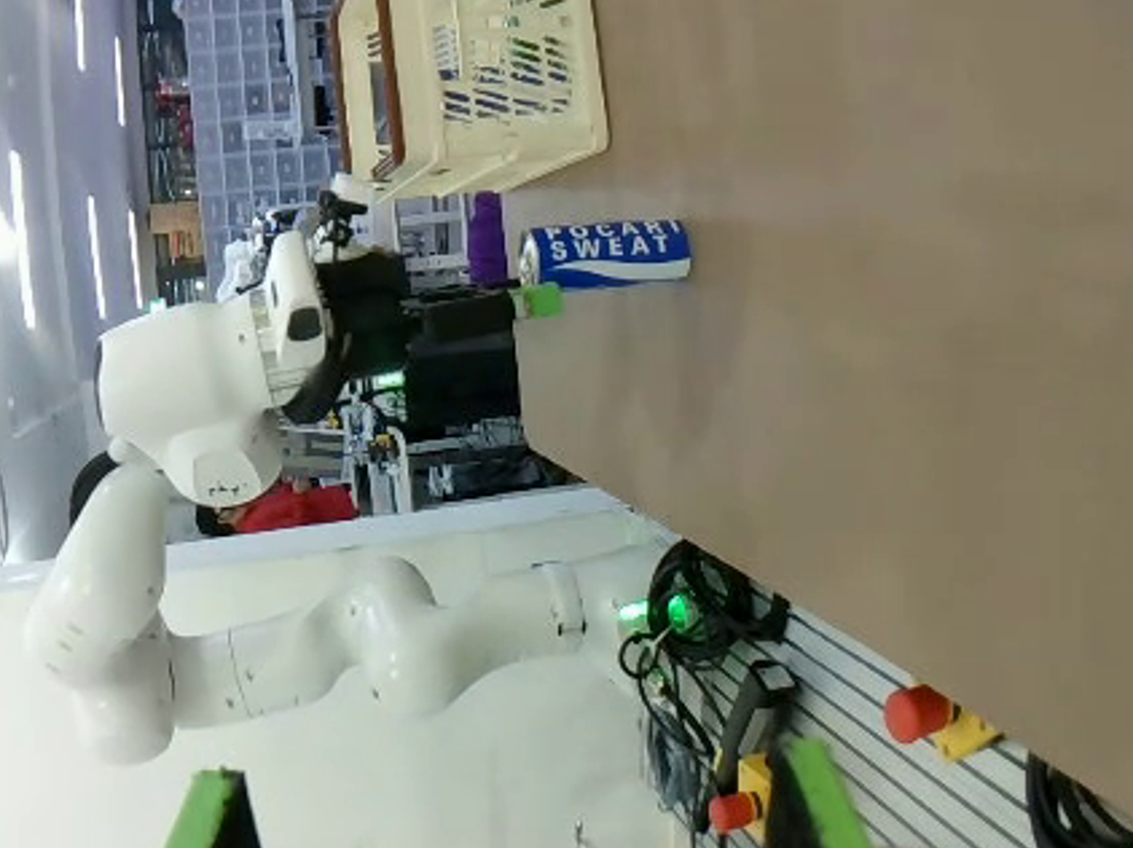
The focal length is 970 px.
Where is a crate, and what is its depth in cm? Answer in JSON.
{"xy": [465, 44], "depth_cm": 82.5}
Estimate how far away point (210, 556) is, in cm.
195.7
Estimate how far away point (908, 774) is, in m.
0.715
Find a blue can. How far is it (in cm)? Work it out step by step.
Pixel: (613, 253)
Edges: (518, 261), (689, 247)
Apparent size = sqrt((689 - 518)^2 + (261 - 247)^2) = 172 px
Actual size: about 13.8 cm
Depth = focal length * actual size / apparent size = 970 * 13.8 / 172 = 77.8 cm
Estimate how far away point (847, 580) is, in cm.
59.0
